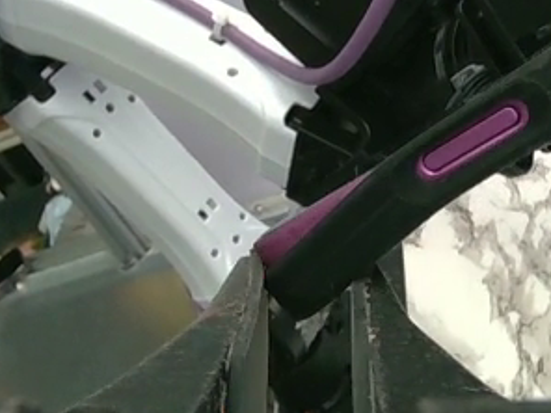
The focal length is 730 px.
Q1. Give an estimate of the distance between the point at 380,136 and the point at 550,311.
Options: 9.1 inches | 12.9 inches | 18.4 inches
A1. 12.9 inches

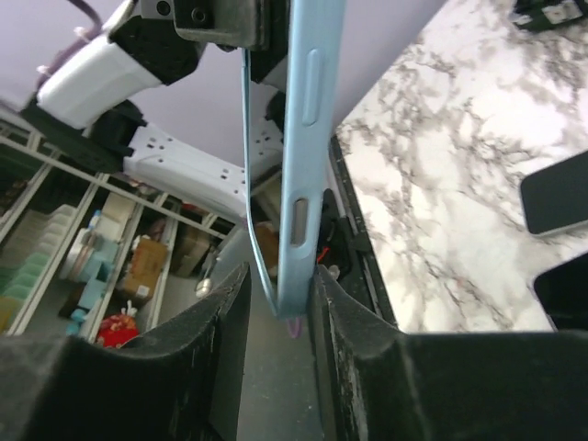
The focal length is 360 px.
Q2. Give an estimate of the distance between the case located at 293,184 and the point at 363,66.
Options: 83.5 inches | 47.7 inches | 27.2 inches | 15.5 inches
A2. 27.2 inches

